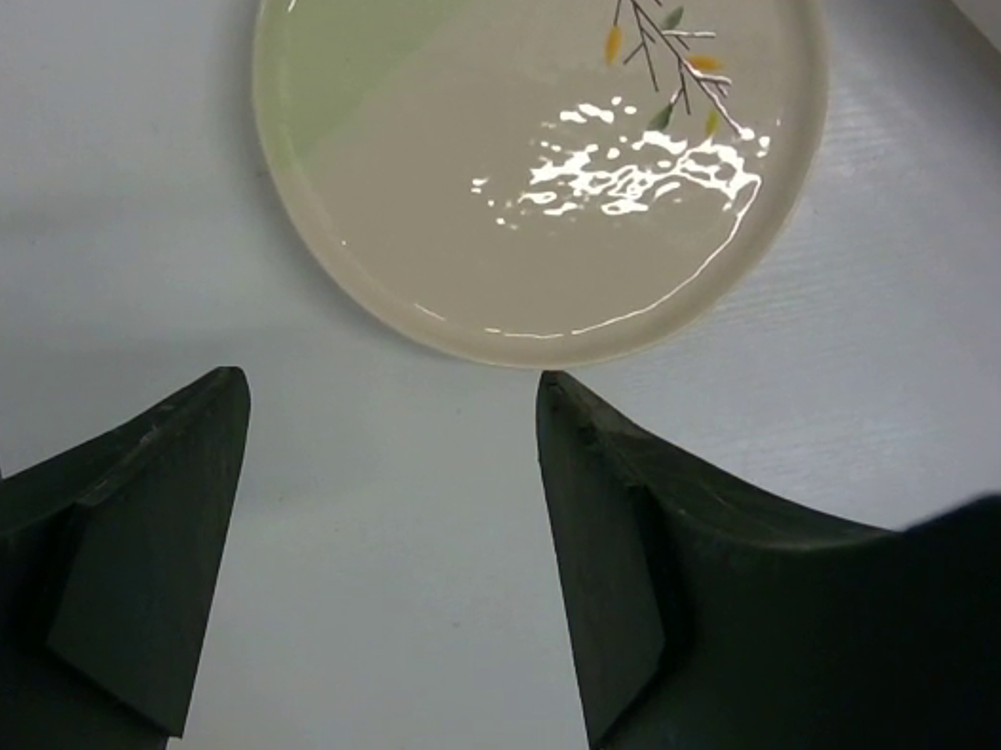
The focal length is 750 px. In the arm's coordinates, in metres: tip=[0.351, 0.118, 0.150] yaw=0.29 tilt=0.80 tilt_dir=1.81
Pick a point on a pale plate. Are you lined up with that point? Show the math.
Pale plate: at (540, 65)
Going straight down, the gripper lands at: (385, 319)
Gap right in the picture: about 0.058 m
Gap up in the picture: about 0.093 m
Picture right, in the arm's axes = (cos(yaw), sin(yaw)) = (cos(0.29), sin(0.29)) = (0.958, 0.286)
Picture up, in the arm's axes = (-sin(yaw), cos(yaw)) = (-0.286, 0.958)
Move = gap right * picture right + gap up * picture up = 0.058 * (0.958, 0.286) + 0.093 * (-0.286, 0.958) = (0.029, 0.106) m
Goal = tip + move = (0.351, 0.118) + (0.029, 0.106) = (0.380, 0.224) m
Distance to move = sqrt(0.029^2 + 0.106^2) = 0.110 m
Lined up (within 0.02 m)? 0.110 >= 0.02, so no
